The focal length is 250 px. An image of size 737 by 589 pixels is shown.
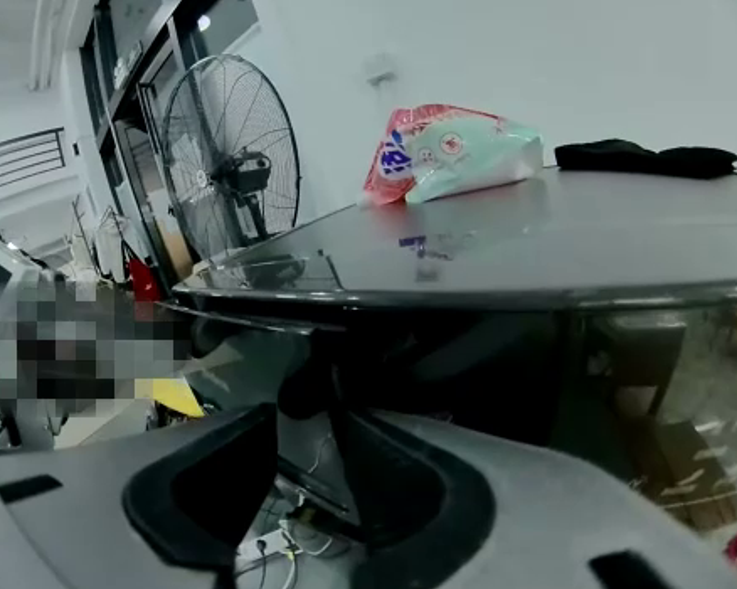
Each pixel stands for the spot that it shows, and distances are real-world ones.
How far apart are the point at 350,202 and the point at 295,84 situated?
1.656ft

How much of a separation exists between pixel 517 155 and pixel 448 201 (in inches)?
3.98

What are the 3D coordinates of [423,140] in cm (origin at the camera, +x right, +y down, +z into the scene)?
(6.7, -17.0, 25.9)

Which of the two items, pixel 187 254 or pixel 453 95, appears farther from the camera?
pixel 187 254

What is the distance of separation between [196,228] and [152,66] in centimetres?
158.4

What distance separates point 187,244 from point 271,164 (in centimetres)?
174.9

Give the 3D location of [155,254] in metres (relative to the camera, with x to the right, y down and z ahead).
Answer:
(-2.444, -0.450, 2.241)

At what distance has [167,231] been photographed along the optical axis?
81.30 inches

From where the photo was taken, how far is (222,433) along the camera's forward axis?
0.07m

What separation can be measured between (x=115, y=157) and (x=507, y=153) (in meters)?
4.25

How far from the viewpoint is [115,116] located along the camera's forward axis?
1.53 m

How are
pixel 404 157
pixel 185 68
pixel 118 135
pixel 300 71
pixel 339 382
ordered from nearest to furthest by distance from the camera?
pixel 339 382 < pixel 404 157 < pixel 300 71 < pixel 185 68 < pixel 118 135

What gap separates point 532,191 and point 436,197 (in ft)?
0.34

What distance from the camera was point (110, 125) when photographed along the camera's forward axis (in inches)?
62.66

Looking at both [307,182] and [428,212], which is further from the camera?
[307,182]

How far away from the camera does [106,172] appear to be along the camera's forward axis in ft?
6.75

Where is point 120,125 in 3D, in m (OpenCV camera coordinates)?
(-2.694, -1.952, 1.608)

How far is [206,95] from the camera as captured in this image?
1217 millimetres

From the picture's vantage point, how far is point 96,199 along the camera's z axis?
2047mm

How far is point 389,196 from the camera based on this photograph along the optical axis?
0.36 metres

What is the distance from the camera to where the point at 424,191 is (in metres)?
0.29

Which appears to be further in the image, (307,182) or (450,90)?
(307,182)

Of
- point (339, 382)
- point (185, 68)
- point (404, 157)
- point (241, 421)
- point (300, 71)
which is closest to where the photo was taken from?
point (241, 421)
